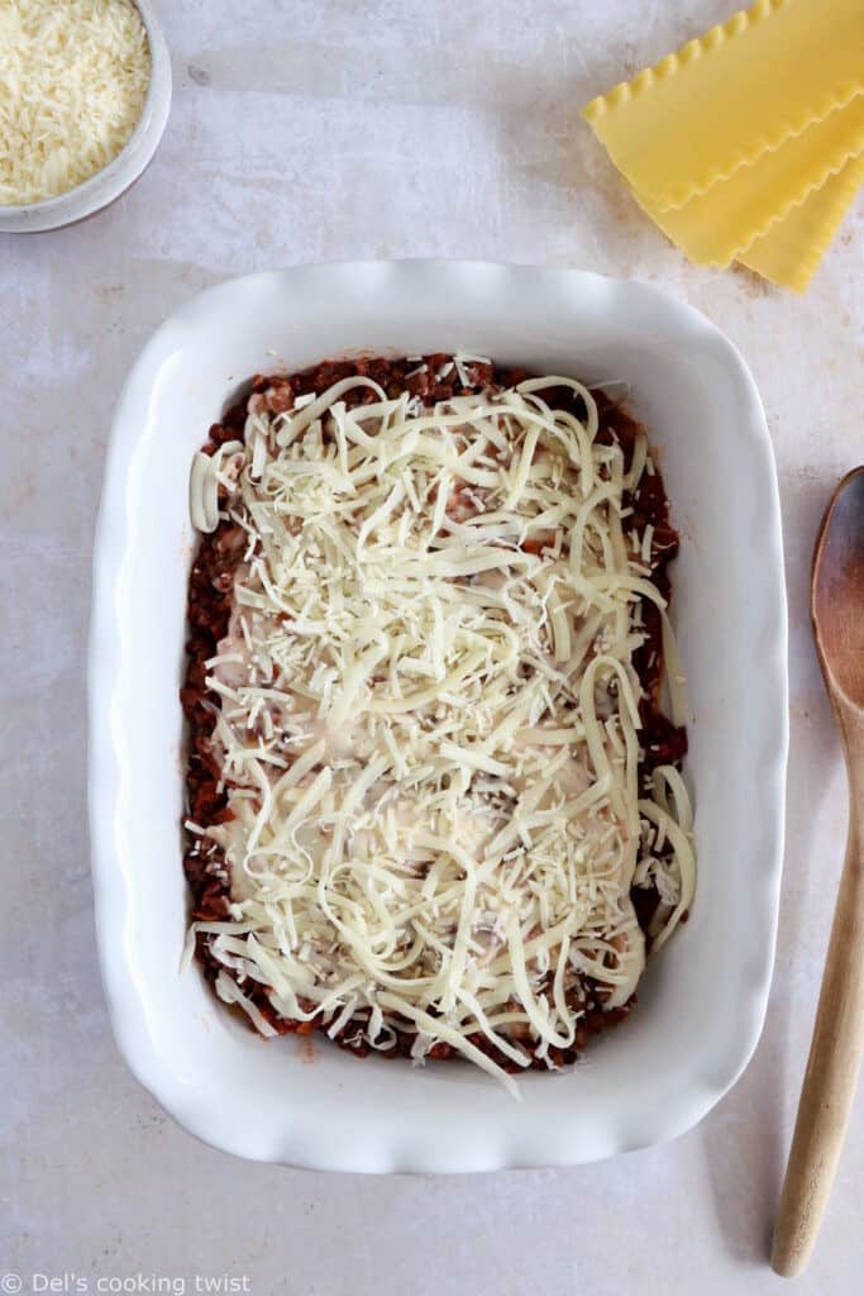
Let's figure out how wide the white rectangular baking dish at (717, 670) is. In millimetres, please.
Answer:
Looks like 257 millimetres.
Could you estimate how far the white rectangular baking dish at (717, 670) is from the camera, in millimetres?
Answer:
I'd estimate 686 millimetres.
